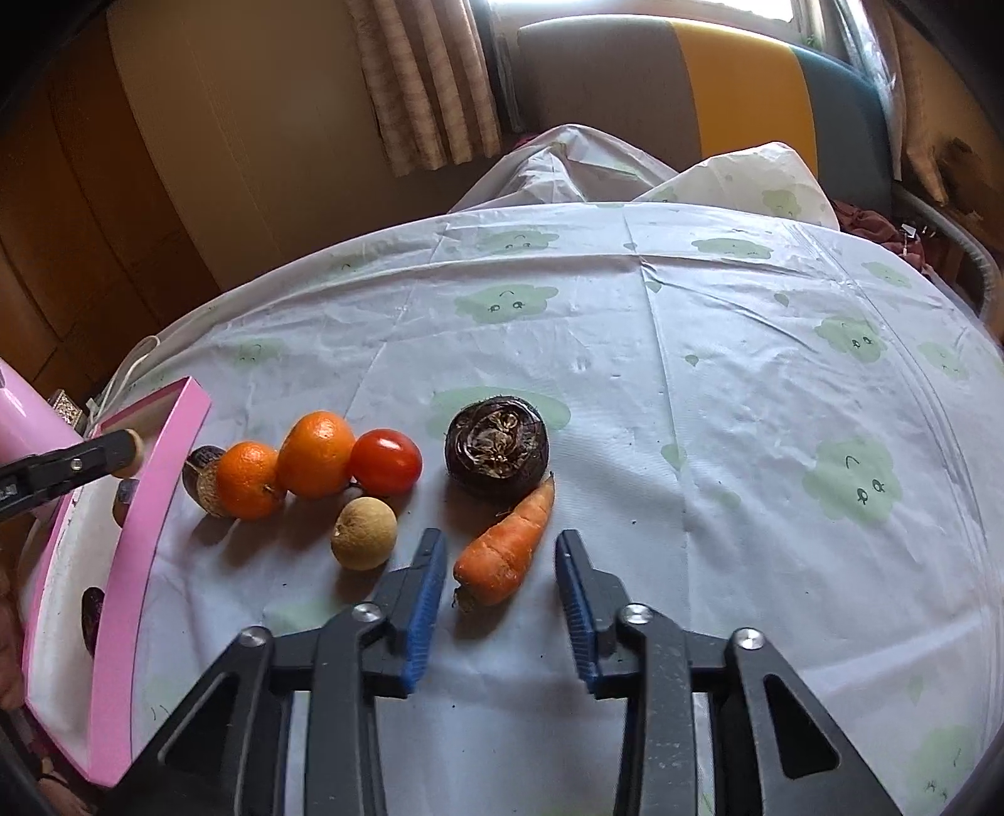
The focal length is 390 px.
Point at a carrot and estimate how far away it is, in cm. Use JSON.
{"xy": [493, 565], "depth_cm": 11.6}
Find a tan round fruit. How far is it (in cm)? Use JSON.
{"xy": [364, 536], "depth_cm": 12.9}
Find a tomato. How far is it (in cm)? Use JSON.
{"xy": [384, 463], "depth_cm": 15.0}
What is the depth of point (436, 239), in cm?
32.2
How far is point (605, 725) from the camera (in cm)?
9.0
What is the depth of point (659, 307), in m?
0.207
